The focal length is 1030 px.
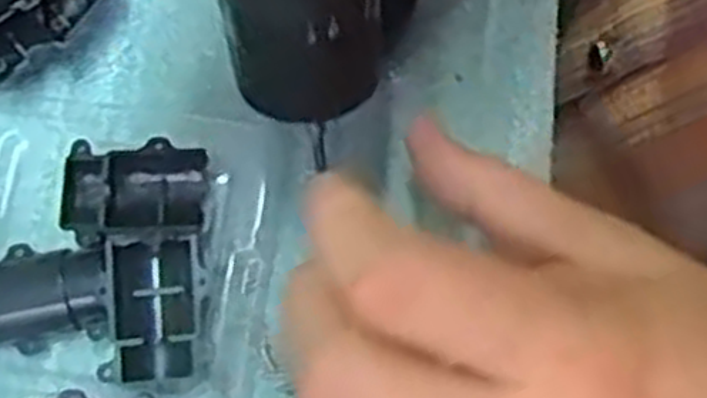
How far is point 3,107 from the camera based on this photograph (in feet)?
0.987

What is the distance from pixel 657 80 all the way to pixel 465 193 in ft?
0.325

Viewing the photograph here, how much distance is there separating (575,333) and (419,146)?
0.257ft

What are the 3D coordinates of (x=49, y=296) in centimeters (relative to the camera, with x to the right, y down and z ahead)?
(-8.0, 2.6, 27.8)

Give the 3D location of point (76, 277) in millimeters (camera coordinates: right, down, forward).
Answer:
(-74, 21, 279)

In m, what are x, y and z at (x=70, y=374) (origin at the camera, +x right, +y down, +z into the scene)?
(-0.075, 0.047, 0.280)

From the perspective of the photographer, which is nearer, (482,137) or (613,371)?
(613,371)

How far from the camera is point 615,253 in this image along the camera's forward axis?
0.764 feet

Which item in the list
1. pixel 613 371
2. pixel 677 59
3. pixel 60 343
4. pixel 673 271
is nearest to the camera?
pixel 613 371

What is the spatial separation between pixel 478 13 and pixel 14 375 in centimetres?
16.6

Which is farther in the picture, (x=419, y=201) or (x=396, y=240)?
(x=419, y=201)

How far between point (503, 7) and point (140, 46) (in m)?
0.109

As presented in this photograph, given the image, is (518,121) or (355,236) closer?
(355,236)

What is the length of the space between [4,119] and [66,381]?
0.255ft

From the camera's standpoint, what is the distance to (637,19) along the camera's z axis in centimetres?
31.9

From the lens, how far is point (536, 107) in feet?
0.979

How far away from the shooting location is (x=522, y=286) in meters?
0.201

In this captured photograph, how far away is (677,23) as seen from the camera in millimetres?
308

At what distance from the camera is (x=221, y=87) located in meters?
0.303

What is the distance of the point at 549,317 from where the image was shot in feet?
0.649

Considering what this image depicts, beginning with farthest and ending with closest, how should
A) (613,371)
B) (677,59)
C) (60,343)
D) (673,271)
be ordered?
(677,59), (60,343), (673,271), (613,371)

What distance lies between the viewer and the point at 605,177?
1.186 ft

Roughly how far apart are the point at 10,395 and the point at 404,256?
0.442ft
